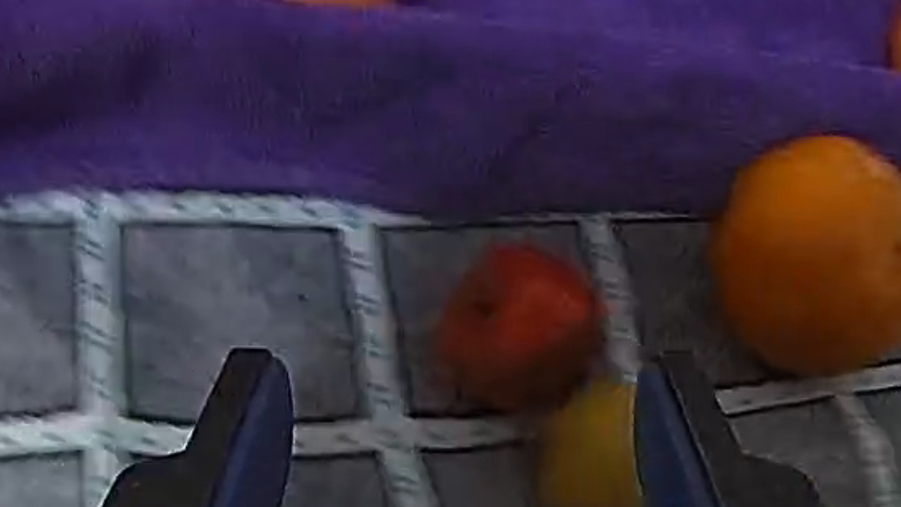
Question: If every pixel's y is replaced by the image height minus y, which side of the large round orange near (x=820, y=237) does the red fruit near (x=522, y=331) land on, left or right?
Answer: left

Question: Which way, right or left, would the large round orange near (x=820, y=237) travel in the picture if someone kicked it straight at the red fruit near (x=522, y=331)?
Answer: left

